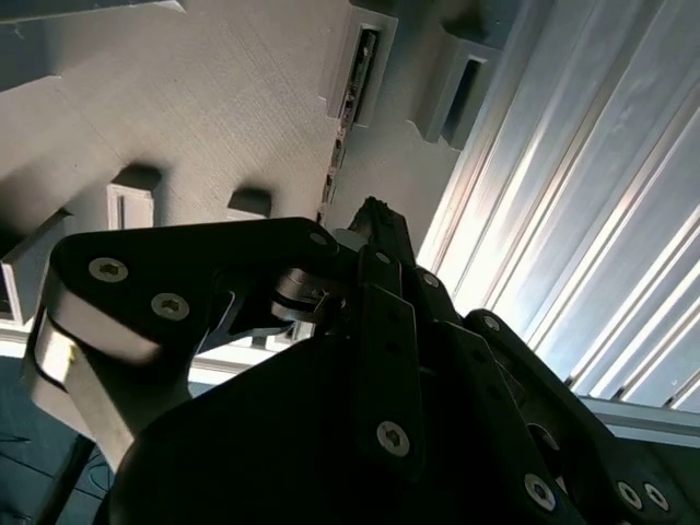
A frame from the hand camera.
- farther from camera: the spot at pixel (211, 399) than the spot at pixel (165, 193)?
- no
- Estimate depth: the spot at pixel (224, 200). A rough figure will do.
- 189 mm
- the spot at pixel (476, 105) or the spot at pixel (602, 186) nearer to camera
- the spot at pixel (476, 105)
- Find the distance between the spot at pixel (341, 186) and the camera. A rough figure will do.
- 187 mm
- what is distance of the spot at pixel (139, 150) to the camera
A rough figure will do.
- 175 mm
